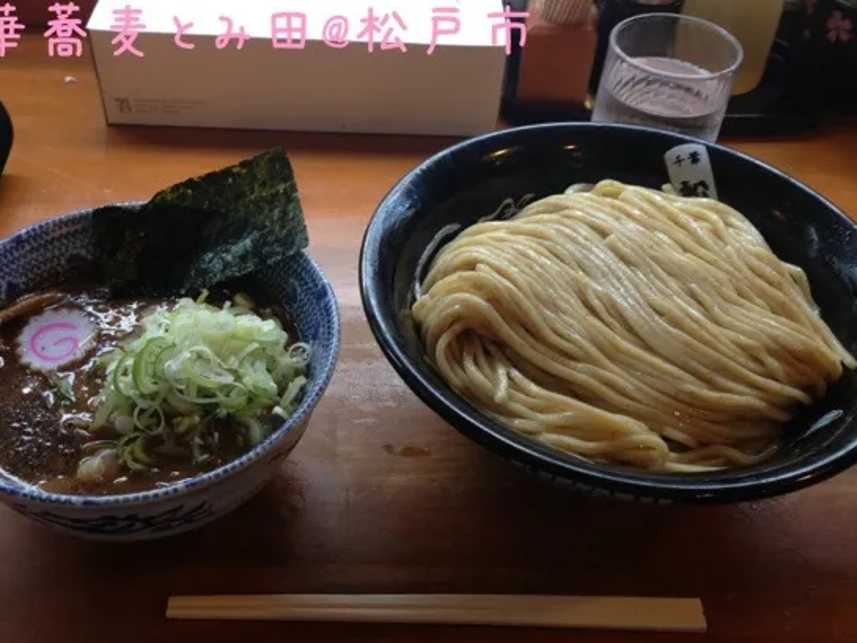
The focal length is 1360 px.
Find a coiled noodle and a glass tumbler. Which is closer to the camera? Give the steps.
Coiled noodle: pixel (629, 329), depth ≈ 57.3 cm
Glass tumbler: pixel (669, 74), depth ≈ 72.7 cm
Depths: 57.3 < 72.7
Answer: coiled noodle
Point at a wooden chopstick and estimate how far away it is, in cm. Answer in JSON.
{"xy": [450, 609], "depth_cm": 54.4}
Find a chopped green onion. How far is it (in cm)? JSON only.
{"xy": [198, 379], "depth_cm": 54.3}
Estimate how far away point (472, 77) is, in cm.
76.2
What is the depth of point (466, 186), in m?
0.627
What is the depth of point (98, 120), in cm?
80.7
